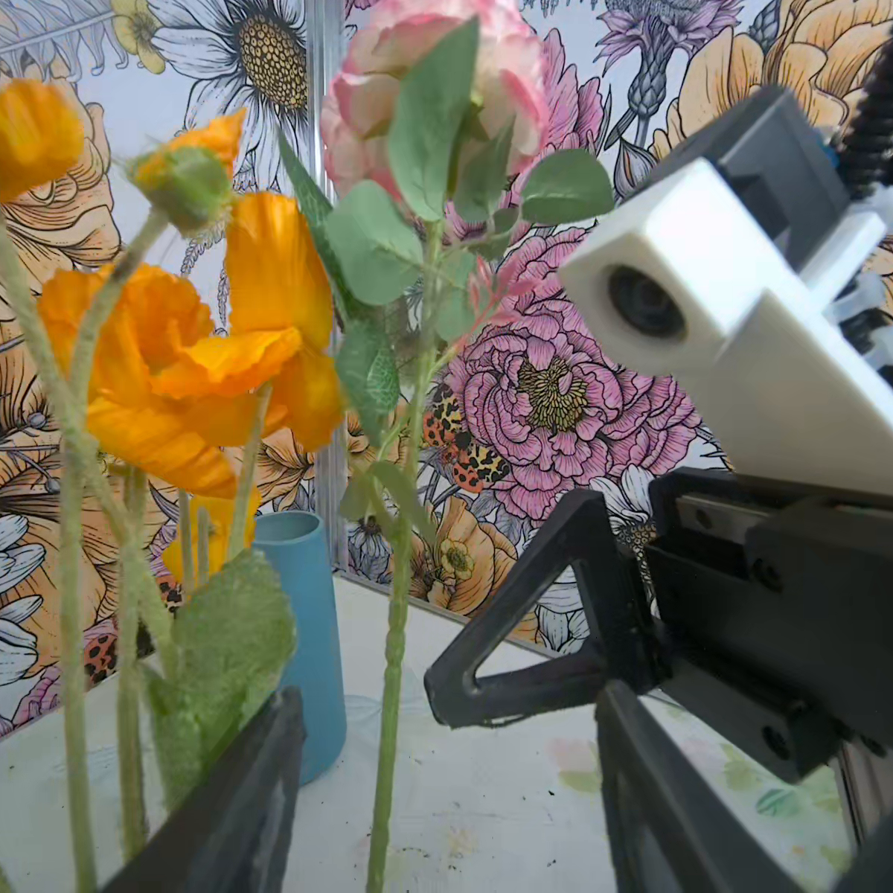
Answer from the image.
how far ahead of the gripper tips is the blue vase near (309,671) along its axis 23.7 cm
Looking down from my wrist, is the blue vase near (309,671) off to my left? yes
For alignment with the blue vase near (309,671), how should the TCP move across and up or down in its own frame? left by 11.9 cm; down by 27.8 cm
